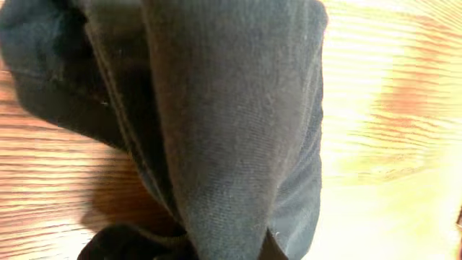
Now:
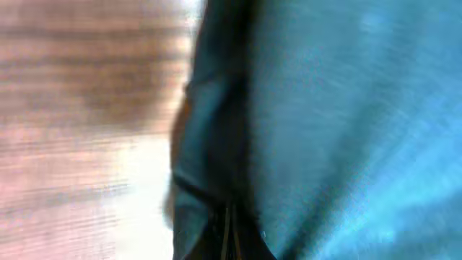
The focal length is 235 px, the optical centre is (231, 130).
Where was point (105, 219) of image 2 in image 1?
out of view
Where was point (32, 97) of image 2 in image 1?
out of view
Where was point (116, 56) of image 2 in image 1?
out of view
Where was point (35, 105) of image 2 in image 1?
out of view
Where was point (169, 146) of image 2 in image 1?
out of view
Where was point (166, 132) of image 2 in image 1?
out of view
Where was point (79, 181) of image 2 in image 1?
out of view
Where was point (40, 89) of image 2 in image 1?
out of view
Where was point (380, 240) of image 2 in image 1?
out of view
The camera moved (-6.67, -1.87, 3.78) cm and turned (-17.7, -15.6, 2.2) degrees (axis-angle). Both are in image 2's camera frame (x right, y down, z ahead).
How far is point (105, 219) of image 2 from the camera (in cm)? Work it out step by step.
Same point in image 1: out of view, so can't triangulate
Estimated depth ~ 11.9 cm
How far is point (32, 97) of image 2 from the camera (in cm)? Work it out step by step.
Same point in image 1: out of view, so can't triangulate
Estimated depth ~ 8.8 cm
